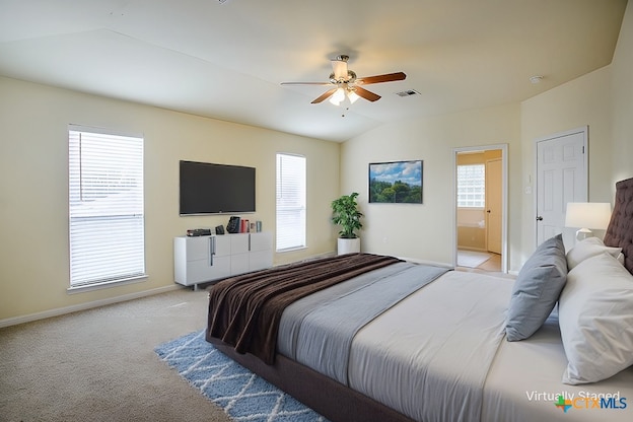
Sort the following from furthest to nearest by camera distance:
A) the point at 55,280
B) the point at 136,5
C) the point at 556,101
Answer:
the point at 556,101 → the point at 55,280 → the point at 136,5

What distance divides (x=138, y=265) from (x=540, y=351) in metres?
4.35

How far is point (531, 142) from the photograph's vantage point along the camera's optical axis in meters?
4.82

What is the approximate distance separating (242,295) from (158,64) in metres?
2.68

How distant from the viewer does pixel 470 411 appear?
127cm

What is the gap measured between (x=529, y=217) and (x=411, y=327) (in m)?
4.16

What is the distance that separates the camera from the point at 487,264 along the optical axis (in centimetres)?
630

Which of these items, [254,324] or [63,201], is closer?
[254,324]

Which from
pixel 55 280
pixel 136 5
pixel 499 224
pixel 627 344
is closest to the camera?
pixel 627 344

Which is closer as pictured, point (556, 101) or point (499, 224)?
point (556, 101)

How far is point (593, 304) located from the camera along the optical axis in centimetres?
127

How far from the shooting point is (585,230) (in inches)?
125

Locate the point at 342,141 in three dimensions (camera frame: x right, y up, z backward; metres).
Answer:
(0.59, 1.57, -7.18)

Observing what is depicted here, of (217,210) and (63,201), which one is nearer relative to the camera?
(63,201)

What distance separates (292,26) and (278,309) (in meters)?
2.41

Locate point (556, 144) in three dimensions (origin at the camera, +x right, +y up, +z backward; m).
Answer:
(3.30, 0.91, -4.36)

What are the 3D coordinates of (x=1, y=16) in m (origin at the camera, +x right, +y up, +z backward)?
(-2.39, 1.48, -2.40)

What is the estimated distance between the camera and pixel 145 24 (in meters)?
2.76

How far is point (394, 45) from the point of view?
124 inches

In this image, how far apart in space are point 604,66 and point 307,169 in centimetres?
461

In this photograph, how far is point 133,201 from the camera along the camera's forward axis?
4148 millimetres

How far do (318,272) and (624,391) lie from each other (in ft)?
6.72

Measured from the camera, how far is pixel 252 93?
14.5 ft
